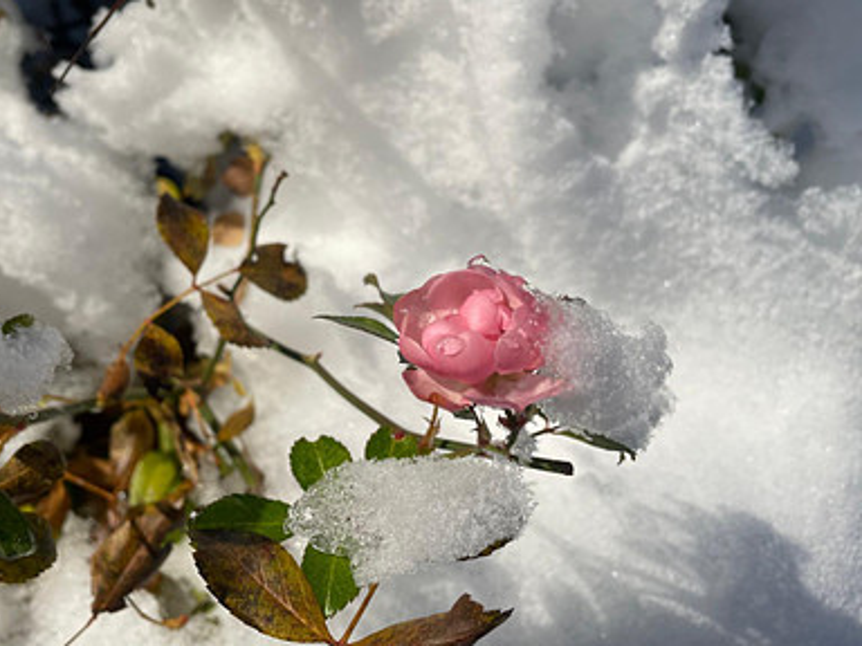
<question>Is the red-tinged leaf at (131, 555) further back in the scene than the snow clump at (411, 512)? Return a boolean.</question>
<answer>true</answer>
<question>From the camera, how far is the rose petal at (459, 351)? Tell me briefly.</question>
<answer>Depth: 37 cm.</answer>
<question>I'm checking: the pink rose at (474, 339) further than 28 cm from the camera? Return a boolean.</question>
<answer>true</answer>
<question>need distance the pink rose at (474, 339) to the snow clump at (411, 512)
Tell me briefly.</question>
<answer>Approximately 6 cm.</answer>
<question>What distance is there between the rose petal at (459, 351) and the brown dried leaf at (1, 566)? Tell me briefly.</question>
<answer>They're about 16 cm apart.</answer>
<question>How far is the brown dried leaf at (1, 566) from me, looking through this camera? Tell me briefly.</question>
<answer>Approximately 42 cm.</answer>
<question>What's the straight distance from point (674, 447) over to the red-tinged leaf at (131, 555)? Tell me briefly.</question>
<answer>roughly 20 cm</answer>
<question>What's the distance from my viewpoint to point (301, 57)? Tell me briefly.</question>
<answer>Roughly 59 cm from the viewpoint.</answer>
